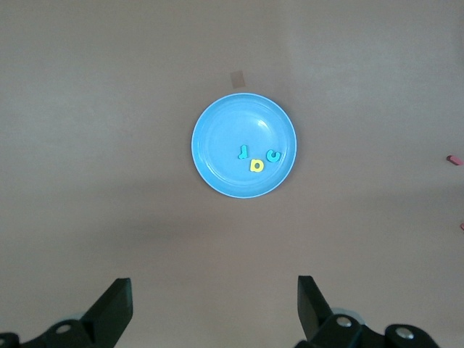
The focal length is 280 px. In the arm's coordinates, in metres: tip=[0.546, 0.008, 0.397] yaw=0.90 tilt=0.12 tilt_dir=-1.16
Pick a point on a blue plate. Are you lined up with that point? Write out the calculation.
Blue plate: pixel (243, 139)
Where the gripper would land: (239, 170)
Gap right in the image: about 0.009 m
Gap up in the image: about 0.061 m
Image right, in the arm's axes = (cos(yaw), sin(yaw)) = (cos(0.90), sin(0.90)) = (0.622, 0.783)
Image up, in the arm's axes = (-sin(yaw), cos(yaw)) = (-0.783, 0.622)
Move = gap right * image right + gap up * image up = 0.009 * (0.622, 0.783) + 0.061 * (-0.783, 0.622) = (-0.042, 0.045) m
Goal = tip + move = (0.546, 0.008) + (-0.042, 0.045) = (0.504, 0.053) m
Distance to move = sqrt((-0.042)^2 + 0.045^2) = 0.062 m
Lined up (within 0.02 m)? 0.062 >= 0.02, so no
